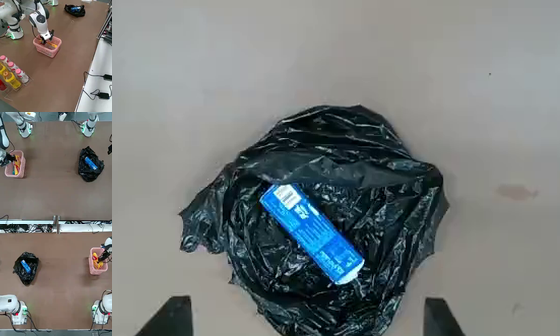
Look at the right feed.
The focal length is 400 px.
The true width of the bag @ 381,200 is 33.2 cm.
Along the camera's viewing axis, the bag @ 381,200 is 62.9 cm out.
